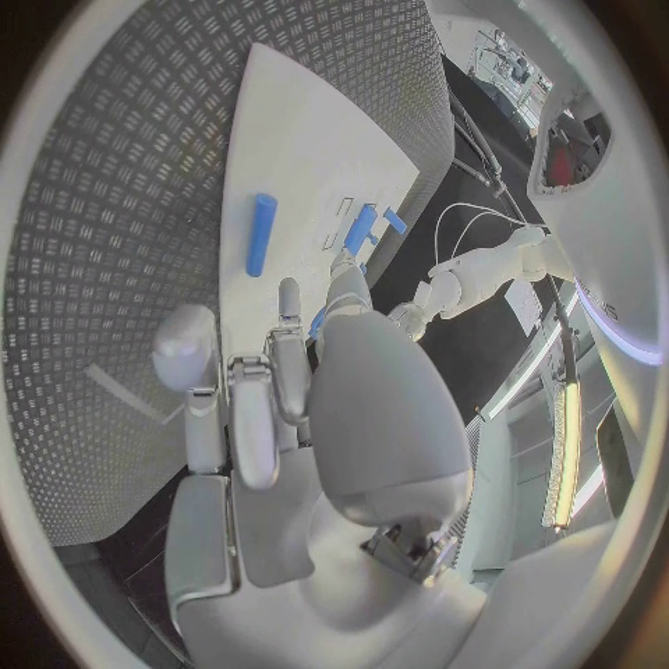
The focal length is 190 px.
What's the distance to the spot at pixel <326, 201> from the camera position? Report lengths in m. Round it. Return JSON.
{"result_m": 0.17}
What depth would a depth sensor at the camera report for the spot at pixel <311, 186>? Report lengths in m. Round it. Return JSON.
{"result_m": 0.14}
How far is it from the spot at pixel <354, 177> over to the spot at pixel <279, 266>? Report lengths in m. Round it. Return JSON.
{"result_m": 0.11}
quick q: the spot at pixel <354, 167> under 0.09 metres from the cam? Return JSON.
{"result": false}
